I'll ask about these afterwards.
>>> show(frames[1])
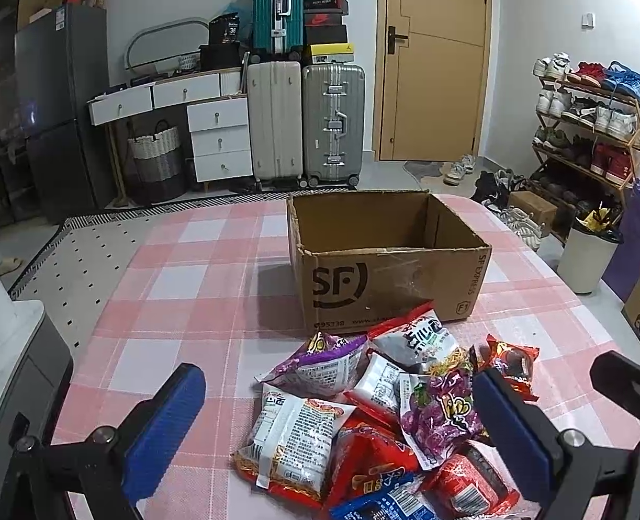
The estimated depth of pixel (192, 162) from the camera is 2.13 m.
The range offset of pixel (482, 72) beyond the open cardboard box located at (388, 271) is 1.95 m.
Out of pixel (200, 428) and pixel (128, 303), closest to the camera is pixel (200, 428).
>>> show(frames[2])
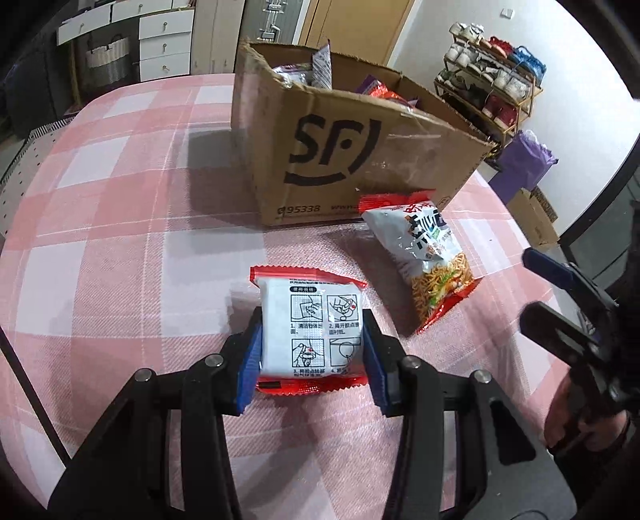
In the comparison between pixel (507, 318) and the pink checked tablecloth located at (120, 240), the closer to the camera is the pink checked tablecloth located at (120, 240).
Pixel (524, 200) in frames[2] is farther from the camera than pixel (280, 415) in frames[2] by 0.96 m.
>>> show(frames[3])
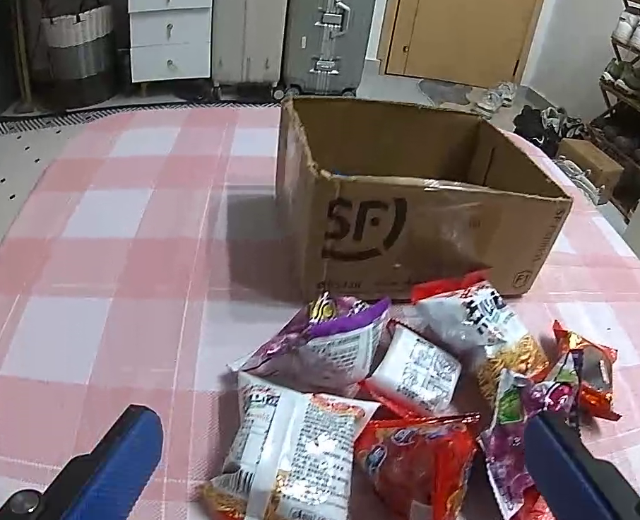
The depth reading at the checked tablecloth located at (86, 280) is 0.36 m.
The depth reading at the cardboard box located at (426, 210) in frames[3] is 0.31 m.
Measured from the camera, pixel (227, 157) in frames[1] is 2.00 m away.
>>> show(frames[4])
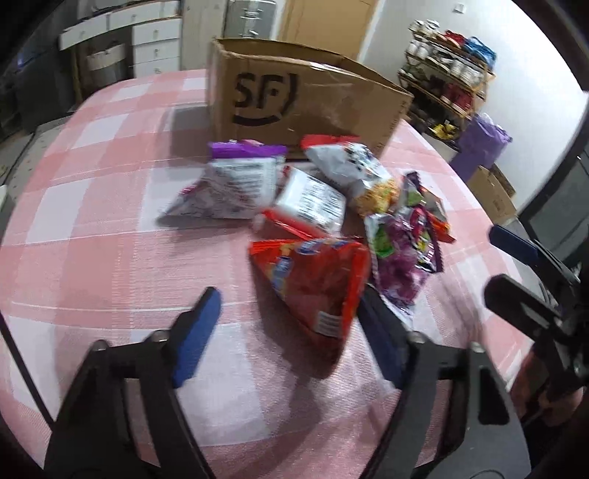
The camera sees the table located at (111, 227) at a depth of 0.16 m.
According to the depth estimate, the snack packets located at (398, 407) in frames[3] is 0.28 m from the camera.
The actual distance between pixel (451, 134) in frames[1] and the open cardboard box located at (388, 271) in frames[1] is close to 2.78 m.
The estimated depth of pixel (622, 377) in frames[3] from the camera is 0.34 m.
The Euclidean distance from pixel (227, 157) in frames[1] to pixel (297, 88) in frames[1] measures 0.64 m.
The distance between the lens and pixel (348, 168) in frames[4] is 0.20 m.
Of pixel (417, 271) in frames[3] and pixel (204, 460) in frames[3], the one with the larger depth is pixel (417, 271) in frames[3].
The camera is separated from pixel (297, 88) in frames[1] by 1.78 m.
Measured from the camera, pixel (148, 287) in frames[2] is 0.14 m away.
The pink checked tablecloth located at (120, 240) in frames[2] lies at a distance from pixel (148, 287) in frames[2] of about 0.05 m.
